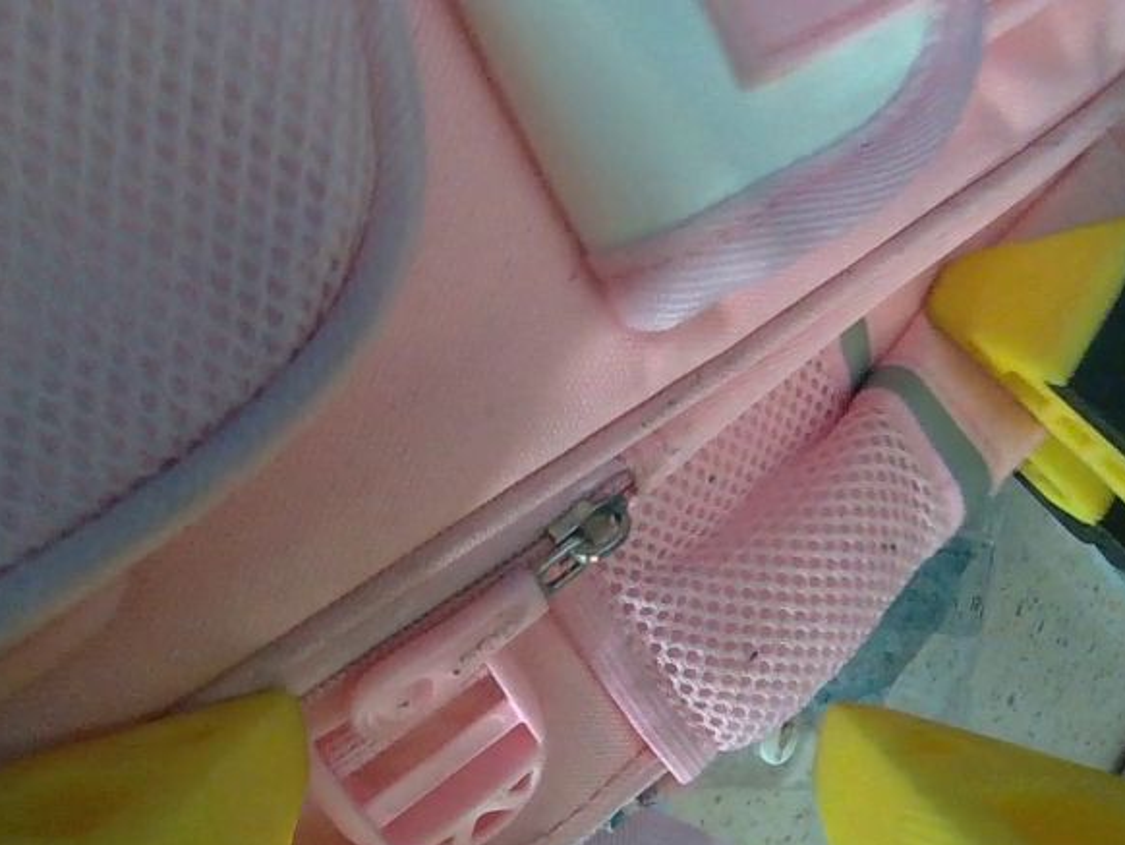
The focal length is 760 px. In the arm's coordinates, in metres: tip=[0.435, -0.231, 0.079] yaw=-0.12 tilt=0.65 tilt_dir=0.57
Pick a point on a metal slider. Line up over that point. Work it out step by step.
Metal slider: at (590, 536)
Spot straight below the gripper: (496, 691)
Offset right in the image ≈ 0.011 m
Offset up in the image ≈ 0.023 m
Image right, in the arm's axes = (cos(yaw), sin(yaw)) = (cos(-0.12), sin(-0.12)) = (0.993, -0.120)
Image up, in the arm's axes = (-sin(yaw), cos(yaw)) = (0.120, 0.993)
Move = offset right × image right + offset up × image up = 0.011 × (0.993, -0.120) + 0.023 × (0.120, 0.993) = (0.014, 0.022) m
New position = tip + move = (0.435, -0.231) + (0.014, 0.022) = (0.449, -0.209) m
Length of the move = √(0.014² + 0.022²) = 0.026 m
Already lined up (within 0.02 m)? 0.026 ≥ 0.02, so no
